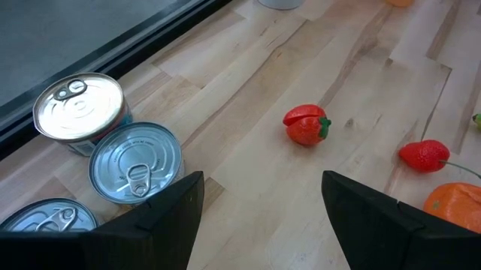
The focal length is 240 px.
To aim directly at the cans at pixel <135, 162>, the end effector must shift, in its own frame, down.
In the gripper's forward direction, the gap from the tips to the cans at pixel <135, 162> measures 11.2 cm.
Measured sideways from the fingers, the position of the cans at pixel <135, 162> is 11.2 cm left.
